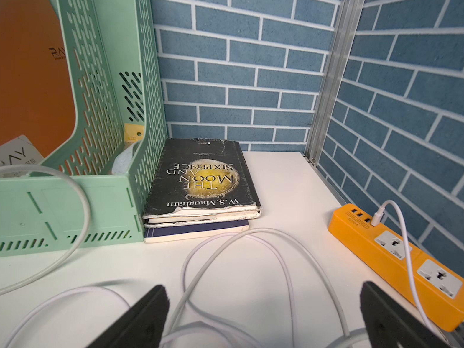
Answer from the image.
In my own camera frame, to point at the orange power strip I have to go down.
The green file organizer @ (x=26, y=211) sits 25.4 cm from the gripper's fingertips.
For the fingertips to be even with the orange power strip, the arm must advance 7.2 cm.
Laterally, the orange power strip lies away from the gripper tips by 19.6 cm to the right.
